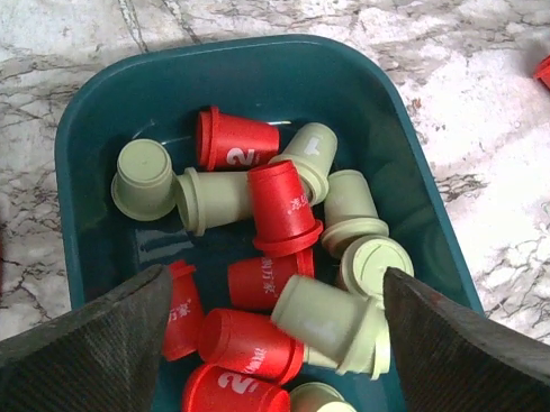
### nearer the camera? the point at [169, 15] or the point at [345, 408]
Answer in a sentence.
Of the two, the point at [169, 15] and the point at [345, 408], the one nearest the camera is the point at [345, 408].

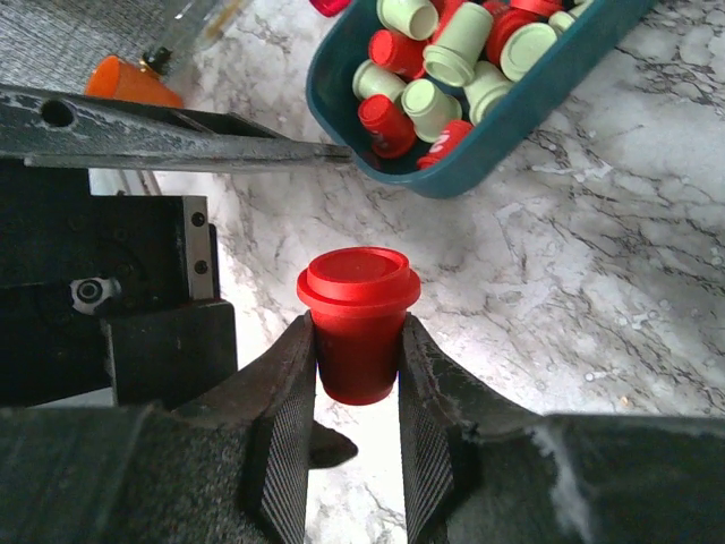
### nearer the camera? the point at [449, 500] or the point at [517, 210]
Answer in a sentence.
Of the two, the point at [449, 500] and the point at [517, 210], the one nearest the camera is the point at [449, 500].

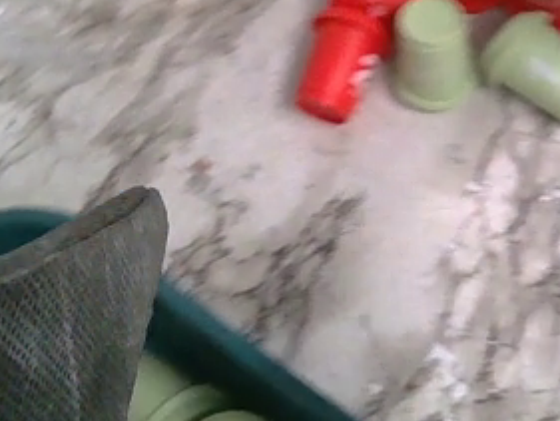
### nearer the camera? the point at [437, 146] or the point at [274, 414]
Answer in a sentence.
Of the two, the point at [437, 146] and the point at [274, 414], the one nearest the camera is the point at [274, 414].

